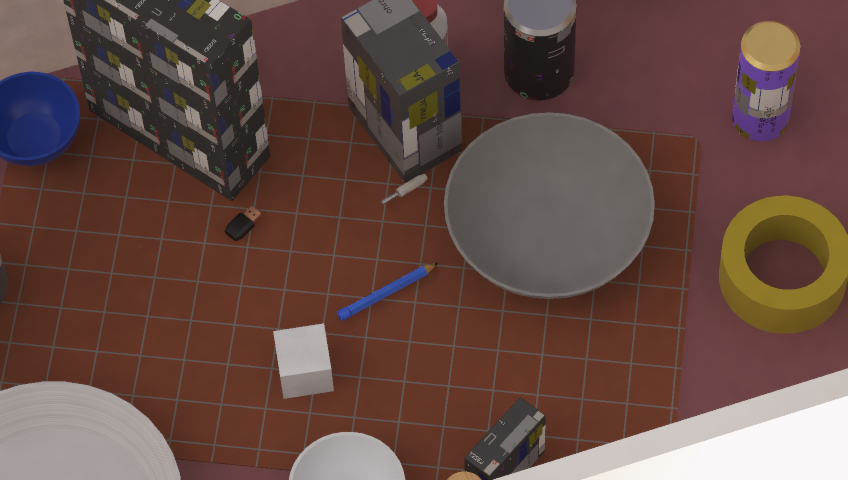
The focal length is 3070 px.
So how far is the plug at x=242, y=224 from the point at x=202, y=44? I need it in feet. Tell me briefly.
That's roughly 0.8 ft.
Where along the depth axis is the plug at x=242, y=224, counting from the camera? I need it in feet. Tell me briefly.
Depth: 9.2 ft.
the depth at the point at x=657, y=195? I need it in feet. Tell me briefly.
Roughly 9.3 ft.
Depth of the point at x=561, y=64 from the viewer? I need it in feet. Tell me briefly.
Around 9.3 ft.
